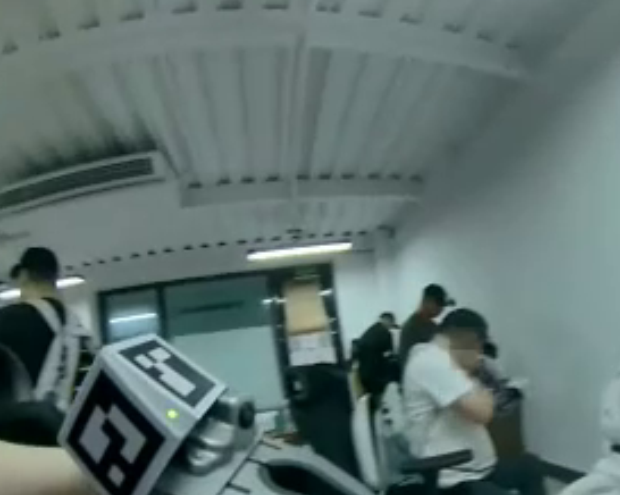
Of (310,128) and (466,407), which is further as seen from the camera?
(310,128)

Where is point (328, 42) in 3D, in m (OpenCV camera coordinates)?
(0.052, -1.086, 1.800)

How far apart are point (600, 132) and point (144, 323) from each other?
503.5cm

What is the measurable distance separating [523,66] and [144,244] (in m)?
4.281

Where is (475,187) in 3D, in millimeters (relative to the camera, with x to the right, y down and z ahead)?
(1310, -547, 2643)

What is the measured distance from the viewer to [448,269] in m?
3.103

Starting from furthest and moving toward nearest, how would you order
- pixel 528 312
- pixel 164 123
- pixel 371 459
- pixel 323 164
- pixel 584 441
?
pixel 323 164 → pixel 164 123 → pixel 528 312 → pixel 584 441 → pixel 371 459

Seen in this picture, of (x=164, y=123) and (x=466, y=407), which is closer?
(x=466, y=407)

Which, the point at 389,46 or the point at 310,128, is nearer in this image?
the point at 389,46

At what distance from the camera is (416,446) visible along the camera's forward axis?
3.235 feet

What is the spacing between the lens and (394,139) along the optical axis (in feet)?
9.929

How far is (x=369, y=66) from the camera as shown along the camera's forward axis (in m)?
2.256

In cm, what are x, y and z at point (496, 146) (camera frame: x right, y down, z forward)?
(132.1, -81.9, 235.4)

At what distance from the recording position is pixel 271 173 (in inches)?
134.57

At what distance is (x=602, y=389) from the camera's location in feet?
4.202

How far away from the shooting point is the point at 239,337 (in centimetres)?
449.0

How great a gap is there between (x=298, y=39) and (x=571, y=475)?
2991mm

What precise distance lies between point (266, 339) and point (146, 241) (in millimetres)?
1935

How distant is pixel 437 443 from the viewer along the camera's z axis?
96.8 centimetres

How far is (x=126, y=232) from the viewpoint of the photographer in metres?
3.993

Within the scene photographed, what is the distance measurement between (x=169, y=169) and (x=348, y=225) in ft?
8.218

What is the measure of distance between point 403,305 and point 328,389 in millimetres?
3151

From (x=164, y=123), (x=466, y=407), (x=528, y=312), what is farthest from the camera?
(x=164, y=123)
